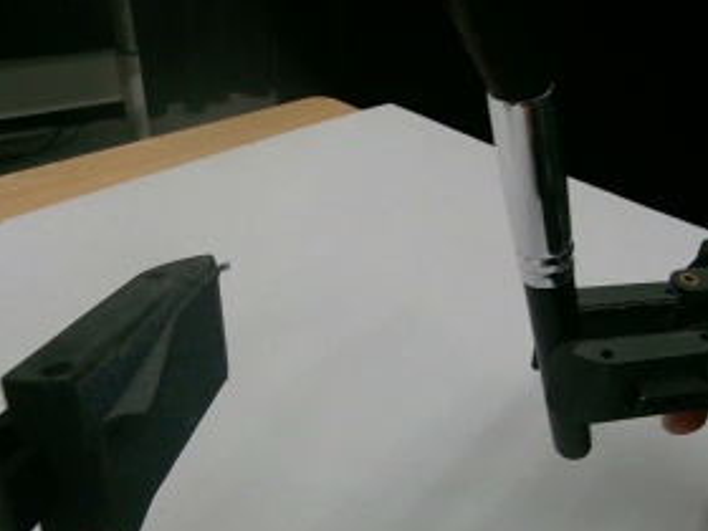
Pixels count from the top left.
[request] In terms of depth, which comes first from the camera: the point at [555, 135] or the point at [132, 372]?
[reply] The point at [132, 372]
[request] Tell which is farther away: the point at [228, 486] or the point at [375, 385].
[reply] The point at [375, 385]
[request] Which of the point at [309, 433] or the point at [529, 335] is the shorter distance from the camera?
[reply] The point at [309, 433]
